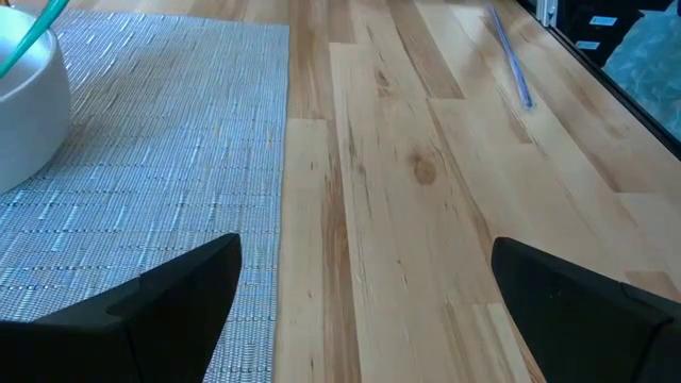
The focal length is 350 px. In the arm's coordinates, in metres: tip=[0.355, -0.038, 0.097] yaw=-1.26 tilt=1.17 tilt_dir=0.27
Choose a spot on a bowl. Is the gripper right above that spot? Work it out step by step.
Bowl: pixel (34, 85)
Spot straight below the gripper: (345, 366)
Gap right in the image ≈ -0.172 m
Gap up in the image ≈ 0.102 m
Image right, in the arm's axes = (cos(yaw), sin(yaw)) = (cos(-1.26), sin(-1.26)) = (0.306, -0.952)
Image up, in the arm's axes = (-sin(yaw), cos(yaw)) = (0.952, 0.306)
Move = gap right × image right + gap up × image up = -0.172 × (0.306, -0.952) + 0.102 × (0.952, 0.306) = (0.044, 0.195) m
New position = tip + move = (0.355, -0.038) + (0.044, 0.195) = (0.399, 0.157) m
Length of the move = √(0.044² + 0.195²) = 0.200 m
Lined up (within 0.02 m)? 0.200 ≥ 0.02, so no
